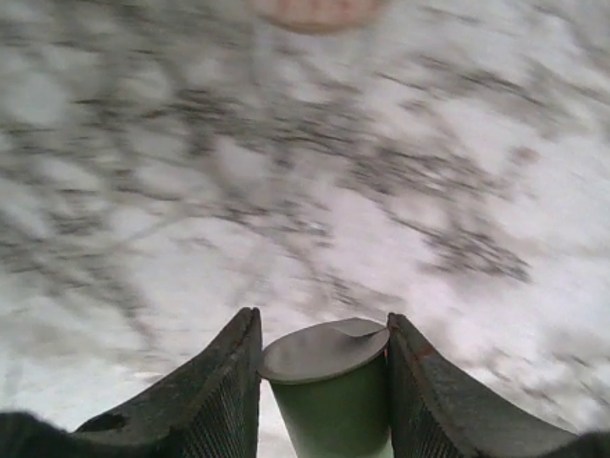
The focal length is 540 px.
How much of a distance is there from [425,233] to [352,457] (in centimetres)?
16.2

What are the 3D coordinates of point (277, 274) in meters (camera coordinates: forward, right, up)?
(0.247, -0.012, -0.021)

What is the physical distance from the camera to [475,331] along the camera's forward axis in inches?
11.05

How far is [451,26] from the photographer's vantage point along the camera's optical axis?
0.282m

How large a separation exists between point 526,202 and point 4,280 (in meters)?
0.254

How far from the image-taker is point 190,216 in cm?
23.5

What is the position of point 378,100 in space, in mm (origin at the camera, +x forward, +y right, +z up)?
(266, 36, 62)

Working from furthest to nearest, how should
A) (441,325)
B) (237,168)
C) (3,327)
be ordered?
(441,325) > (237,168) > (3,327)

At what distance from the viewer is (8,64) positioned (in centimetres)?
21.5

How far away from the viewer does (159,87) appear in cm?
23.3

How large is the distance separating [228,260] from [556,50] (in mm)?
221

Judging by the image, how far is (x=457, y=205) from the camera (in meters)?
0.279

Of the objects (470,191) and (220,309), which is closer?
(220,309)

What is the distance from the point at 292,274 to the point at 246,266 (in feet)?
0.071

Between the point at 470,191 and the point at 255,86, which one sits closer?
the point at 255,86

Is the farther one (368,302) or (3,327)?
(368,302)

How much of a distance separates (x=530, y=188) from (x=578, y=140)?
0.047 m

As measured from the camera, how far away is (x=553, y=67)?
304 millimetres

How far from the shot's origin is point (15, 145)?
0.706 feet

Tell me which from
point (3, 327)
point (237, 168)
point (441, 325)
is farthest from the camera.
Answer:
point (441, 325)

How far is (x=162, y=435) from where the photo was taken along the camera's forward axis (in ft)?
0.221

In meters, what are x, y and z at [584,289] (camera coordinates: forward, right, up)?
(0.307, 0.164, -0.036)

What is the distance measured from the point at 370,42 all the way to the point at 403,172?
0.212 ft
